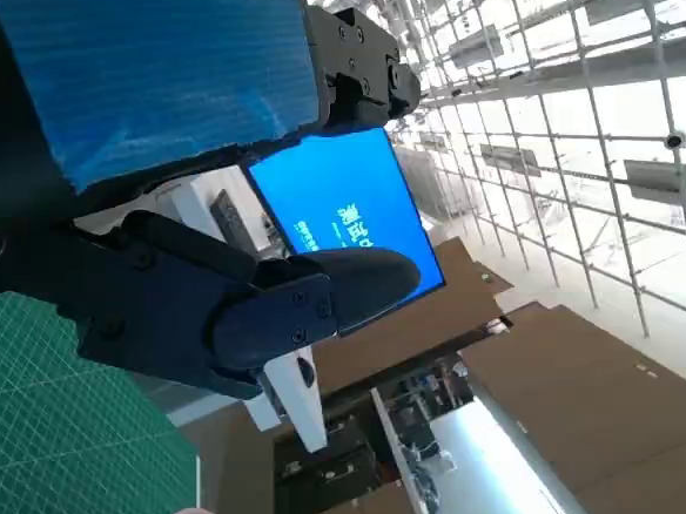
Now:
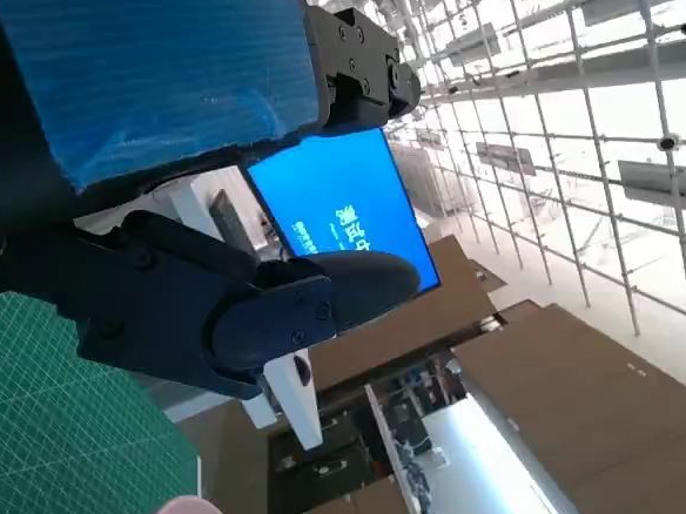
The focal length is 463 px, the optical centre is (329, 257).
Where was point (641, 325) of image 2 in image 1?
[651, 326]
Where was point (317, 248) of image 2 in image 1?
[319, 247]
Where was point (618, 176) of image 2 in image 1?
[624, 176]
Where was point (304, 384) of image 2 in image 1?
[308, 385]
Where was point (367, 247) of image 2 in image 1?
[370, 246]
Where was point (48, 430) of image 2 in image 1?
[37, 424]
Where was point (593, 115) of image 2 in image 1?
[598, 114]
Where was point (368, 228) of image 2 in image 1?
[371, 227]
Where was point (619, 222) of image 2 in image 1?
[626, 222]
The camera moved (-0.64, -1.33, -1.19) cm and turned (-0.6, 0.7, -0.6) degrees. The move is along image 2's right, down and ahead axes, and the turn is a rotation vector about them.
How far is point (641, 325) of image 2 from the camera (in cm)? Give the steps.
In image 1: (651, 326)
Lens distortion: small
With the camera's turn undone = (651, 326) rotated by (0.6, -0.7, 0.6) degrees = (641, 324)
Shift in y = 324 - 325 = -1 px, too small to triangulate
Estimated depth ~ 334.0 cm
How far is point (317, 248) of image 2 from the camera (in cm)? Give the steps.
In image 1: (319, 247)
Lens distortion: small
With the camera's turn undone = (319, 247) rotated by (0.6, -0.7, 0.6) degrees = (313, 242)
Shift in y = 242 - 248 = -6 px, too small to triangulate
Estimated depth ~ 119.1 cm
